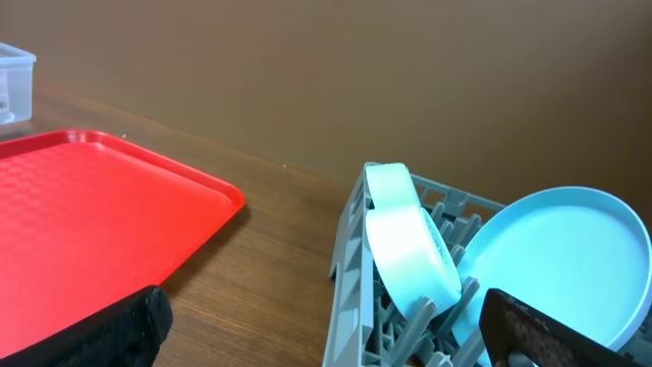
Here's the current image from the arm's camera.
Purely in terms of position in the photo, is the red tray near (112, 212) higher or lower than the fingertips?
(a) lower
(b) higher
(b)
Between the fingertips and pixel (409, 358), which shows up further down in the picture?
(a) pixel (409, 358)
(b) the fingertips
(a)
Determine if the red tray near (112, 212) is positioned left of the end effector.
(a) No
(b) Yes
(b)
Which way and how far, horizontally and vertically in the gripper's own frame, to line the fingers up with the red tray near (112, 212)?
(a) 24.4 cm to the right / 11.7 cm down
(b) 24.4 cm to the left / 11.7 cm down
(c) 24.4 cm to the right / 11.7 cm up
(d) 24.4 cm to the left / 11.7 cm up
(b)
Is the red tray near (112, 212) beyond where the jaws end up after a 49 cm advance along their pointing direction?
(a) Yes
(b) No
(b)
